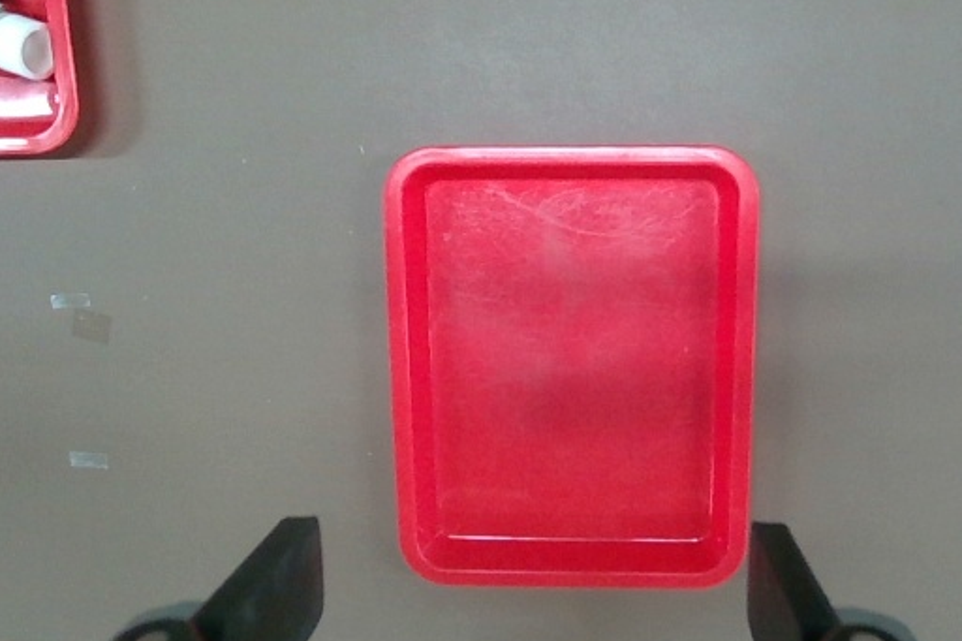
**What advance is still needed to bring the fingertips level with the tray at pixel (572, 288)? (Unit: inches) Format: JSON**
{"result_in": 15.4}

